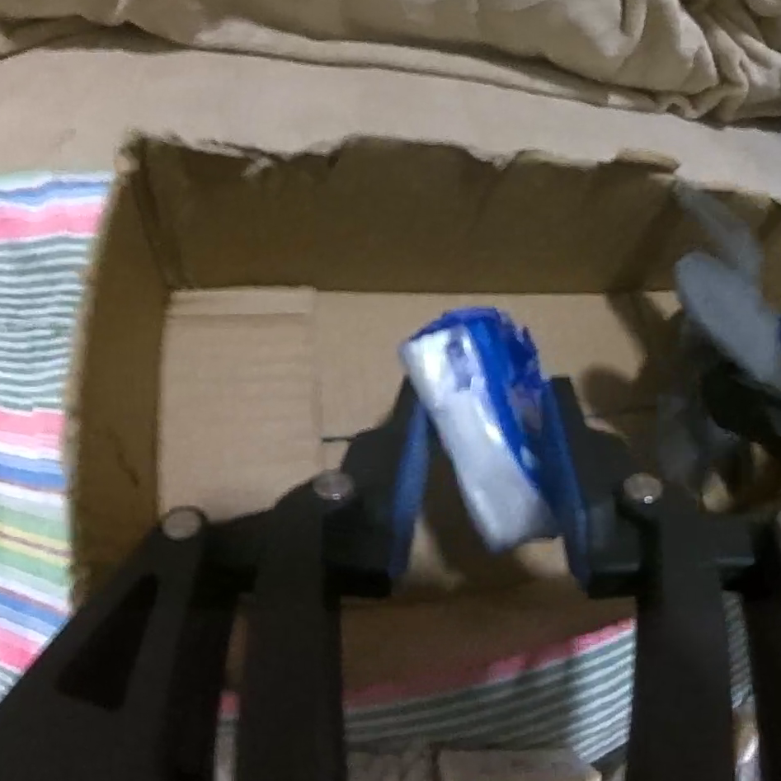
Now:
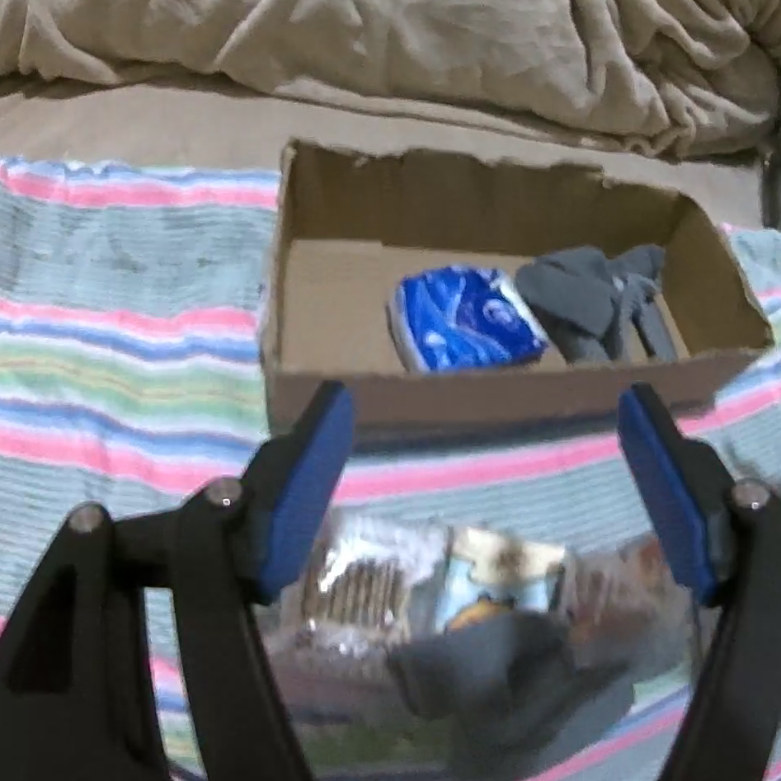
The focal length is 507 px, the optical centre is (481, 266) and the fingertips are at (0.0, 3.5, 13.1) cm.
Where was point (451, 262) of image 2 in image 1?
[434, 313]
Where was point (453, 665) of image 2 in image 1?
out of view
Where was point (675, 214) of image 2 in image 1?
[763, 228]
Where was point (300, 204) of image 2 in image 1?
[169, 234]
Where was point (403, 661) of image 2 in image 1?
out of view
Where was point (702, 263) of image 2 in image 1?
out of view
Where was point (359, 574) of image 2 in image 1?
out of view
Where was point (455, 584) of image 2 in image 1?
out of view
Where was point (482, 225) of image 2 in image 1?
[481, 248]
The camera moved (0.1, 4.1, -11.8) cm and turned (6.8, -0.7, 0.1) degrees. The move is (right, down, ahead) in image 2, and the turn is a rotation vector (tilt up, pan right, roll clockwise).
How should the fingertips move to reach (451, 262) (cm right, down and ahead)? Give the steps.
In image 1: (434, 313)
Lens distortion: small
Without the rotation = (434, 313) rotated by (-6.8, 0.7, -0.1) degrees = (440, 375)
Shift in y = 375 − 262 = 113 px
Pixels from centre = 375 − 266 = 109 px
Depth = (focal length × move down − pixels from centre × move ahead) / shift = (507 × 4.1 − 109 × (-11.8)) / 113 = (2078.7 − (-1286.2)) / 113 = 3364.9 / 113 = 29.8 cm
Right of the camera = (x − centre x) × depth / focal length = (451 − 481) × 29.8 / 507 = -1.8 cm
Down from the camera = (y − centre y) × depth / focal length = (262 − 266) × 29.8 / 507 = -0.2 cm
Offset = (right, down, depth) − fingertips = (-1.8, -0.2, 29.8) − (0.0, 3.5, 13.1) = (-1.8, -3.7, 16.7) cm
Would the fingertips close on that exact spot? no
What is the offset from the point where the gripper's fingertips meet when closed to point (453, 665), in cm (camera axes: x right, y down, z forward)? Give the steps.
In image 1: out of view, so can't triangulate
Estimated depth ≈ 12.6 cm
Right of the camera ≈ -0.9 cm
Down from the camera ≈ 12.9 cm
Offset = (right, down, depth) − fingertips = (-0.9, 12.9, 12.6) − (0.0, 3.5, 13.1) = (-0.9, 9.4, -0.5) cm
Would the fingertips close on that exact spot? no
